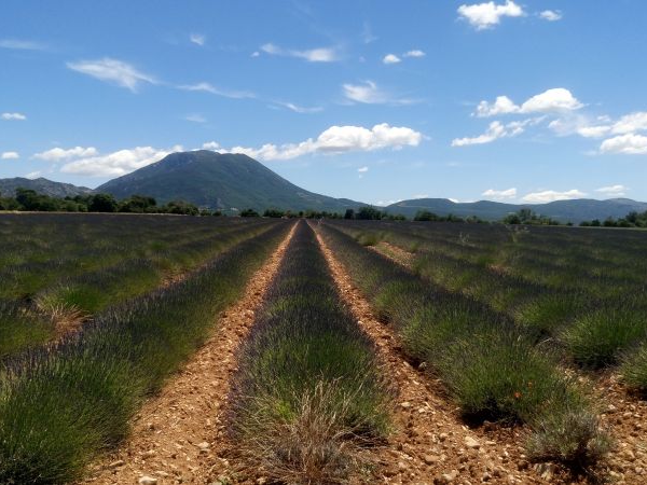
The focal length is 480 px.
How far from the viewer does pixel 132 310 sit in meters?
5.65

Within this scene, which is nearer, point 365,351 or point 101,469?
point 101,469

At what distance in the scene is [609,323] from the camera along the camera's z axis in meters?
5.43

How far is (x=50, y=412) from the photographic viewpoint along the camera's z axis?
291 cm

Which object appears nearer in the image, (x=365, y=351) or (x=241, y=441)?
(x=241, y=441)

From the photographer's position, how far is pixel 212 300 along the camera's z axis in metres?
7.54

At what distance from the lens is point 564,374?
13.4 ft

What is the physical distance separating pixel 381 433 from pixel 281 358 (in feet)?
3.51

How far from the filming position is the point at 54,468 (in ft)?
8.80

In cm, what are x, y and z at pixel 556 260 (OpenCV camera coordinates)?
(759, 58, 1565)

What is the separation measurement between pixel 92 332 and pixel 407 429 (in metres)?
3.11

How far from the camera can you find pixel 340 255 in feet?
58.2

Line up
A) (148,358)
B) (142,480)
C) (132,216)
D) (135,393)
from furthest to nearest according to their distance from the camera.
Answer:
(132,216) → (148,358) → (135,393) → (142,480)

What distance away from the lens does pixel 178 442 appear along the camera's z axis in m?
3.63

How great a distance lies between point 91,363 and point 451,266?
9.59 m

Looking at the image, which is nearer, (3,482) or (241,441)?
(3,482)

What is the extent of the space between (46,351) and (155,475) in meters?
1.67

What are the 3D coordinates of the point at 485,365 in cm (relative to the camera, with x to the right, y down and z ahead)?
(138, 105, 409)

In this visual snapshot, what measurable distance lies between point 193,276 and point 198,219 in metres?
41.3

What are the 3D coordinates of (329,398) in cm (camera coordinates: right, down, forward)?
(4, 107, 330)

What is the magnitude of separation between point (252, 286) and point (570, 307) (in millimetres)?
7021

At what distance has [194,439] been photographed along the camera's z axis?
12.2 feet

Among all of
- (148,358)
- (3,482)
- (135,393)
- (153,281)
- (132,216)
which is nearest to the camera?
(3,482)
